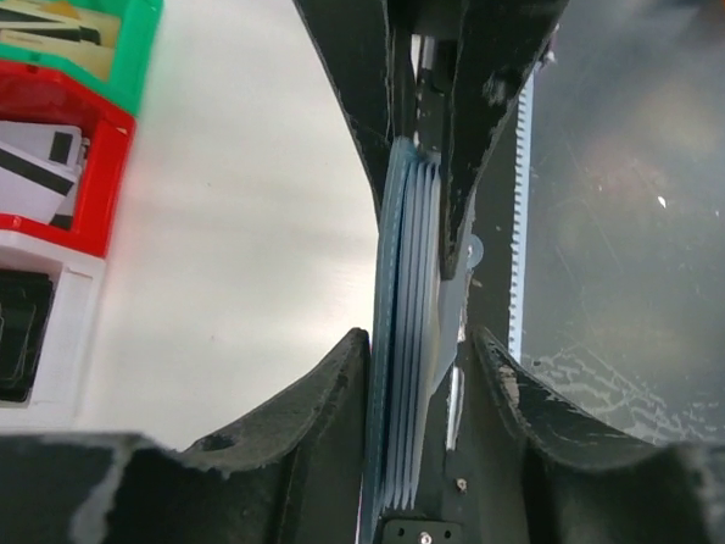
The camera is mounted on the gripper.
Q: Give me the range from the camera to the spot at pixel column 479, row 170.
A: Looks like 0.141 metres.
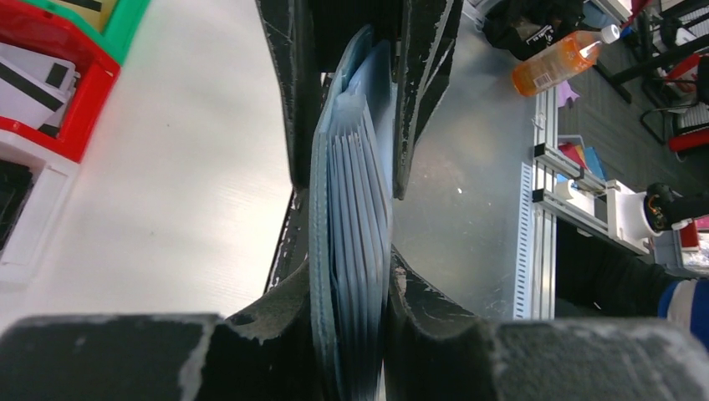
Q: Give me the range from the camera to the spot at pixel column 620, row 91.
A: Looks like 3.324 metres.
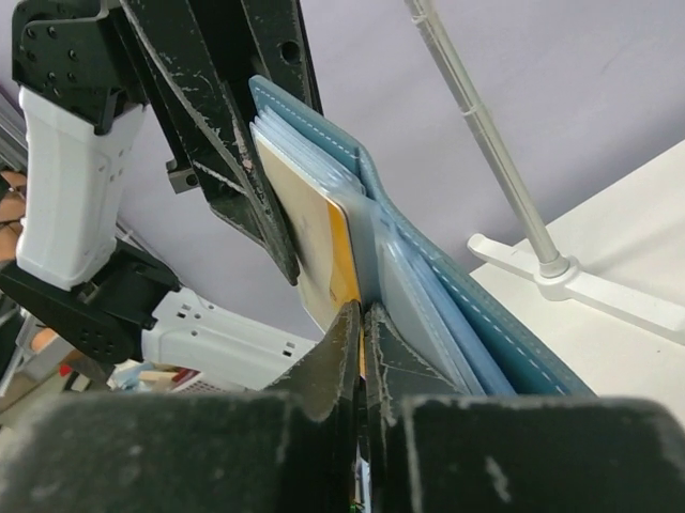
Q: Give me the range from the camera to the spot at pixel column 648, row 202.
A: Looks like 0.574 metres.
